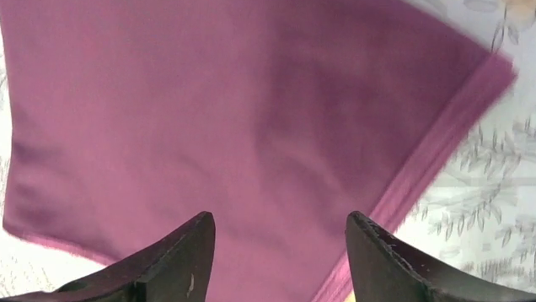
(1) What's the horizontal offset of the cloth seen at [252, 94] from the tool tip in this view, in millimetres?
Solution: left by 14
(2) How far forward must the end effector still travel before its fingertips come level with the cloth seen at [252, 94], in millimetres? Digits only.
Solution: 63
